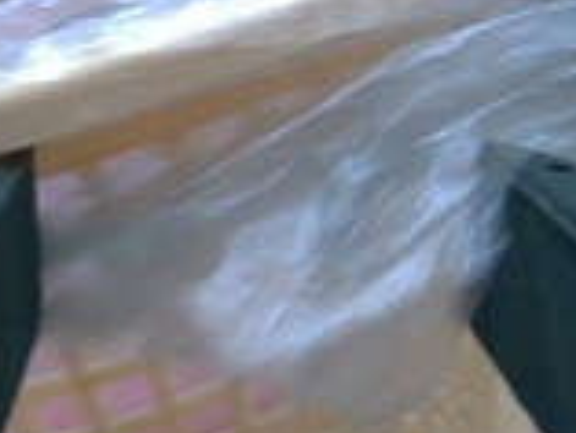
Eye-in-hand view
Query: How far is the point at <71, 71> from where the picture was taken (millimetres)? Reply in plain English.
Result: The point at <71, 71> appears at a camera distance of 93 millimetres.
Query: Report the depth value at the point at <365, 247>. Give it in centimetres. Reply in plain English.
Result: Measured from the camera, the point at <365, 247> is 10.2 centimetres away.
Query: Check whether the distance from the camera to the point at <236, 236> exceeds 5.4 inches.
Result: no
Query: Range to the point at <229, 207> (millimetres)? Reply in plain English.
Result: The camera is separated from the point at <229, 207> by 102 millimetres.
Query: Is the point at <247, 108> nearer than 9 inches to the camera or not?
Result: yes
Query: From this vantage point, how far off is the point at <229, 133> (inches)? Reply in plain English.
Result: In camera coordinates, the point at <229, 133> has a depth of 4.0 inches.
